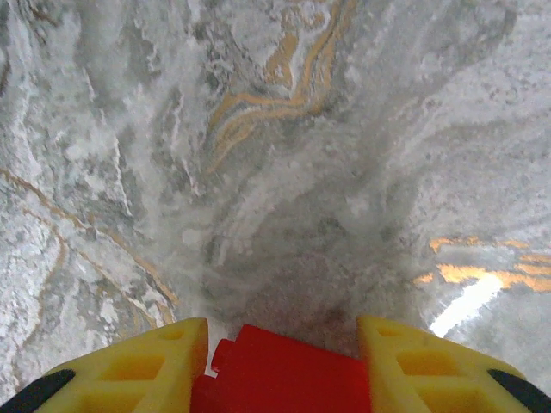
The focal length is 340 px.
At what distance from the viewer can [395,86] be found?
0.085 metres

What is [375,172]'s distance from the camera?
90mm

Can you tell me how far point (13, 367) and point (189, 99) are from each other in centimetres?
11.6

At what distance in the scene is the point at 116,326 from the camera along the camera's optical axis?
0.111 meters

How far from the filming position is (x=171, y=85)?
3.69 inches

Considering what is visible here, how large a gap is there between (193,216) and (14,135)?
0.206ft

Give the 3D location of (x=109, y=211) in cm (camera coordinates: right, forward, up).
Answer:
(-5.2, 10.4, -0.1)

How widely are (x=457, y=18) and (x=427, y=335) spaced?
7.6 centimetres

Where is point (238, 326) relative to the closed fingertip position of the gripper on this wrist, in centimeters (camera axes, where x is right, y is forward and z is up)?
(-1.3, 1.1, -0.2)

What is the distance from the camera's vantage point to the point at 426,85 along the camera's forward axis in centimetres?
8.4

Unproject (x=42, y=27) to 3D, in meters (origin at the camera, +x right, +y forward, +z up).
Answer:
(-0.068, 0.096, 0.052)

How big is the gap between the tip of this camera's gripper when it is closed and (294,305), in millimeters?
10

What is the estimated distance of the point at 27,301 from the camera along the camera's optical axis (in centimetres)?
11.4

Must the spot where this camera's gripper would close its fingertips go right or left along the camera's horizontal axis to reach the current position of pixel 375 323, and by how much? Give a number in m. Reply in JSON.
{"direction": "right", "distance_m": 0.024}

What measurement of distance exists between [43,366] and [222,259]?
81 millimetres

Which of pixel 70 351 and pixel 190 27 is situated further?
pixel 70 351

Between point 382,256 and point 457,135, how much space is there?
0.121 ft

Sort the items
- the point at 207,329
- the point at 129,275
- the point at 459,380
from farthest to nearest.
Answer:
the point at 129,275
the point at 207,329
the point at 459,380

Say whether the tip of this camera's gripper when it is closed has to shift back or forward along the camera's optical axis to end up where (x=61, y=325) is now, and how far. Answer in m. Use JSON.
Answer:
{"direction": "forward", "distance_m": 0.021}

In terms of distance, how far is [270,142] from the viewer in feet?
0.303

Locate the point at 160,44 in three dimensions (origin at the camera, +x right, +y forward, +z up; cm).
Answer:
(-3.2, 9.2, 4.5)

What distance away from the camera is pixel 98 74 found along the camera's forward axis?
96 millimetres

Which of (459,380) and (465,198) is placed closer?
(459,380)

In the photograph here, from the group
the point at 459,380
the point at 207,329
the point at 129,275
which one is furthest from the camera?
the point at 129,275

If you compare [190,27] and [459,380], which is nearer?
[459,380]

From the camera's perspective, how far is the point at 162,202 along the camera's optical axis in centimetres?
10.0
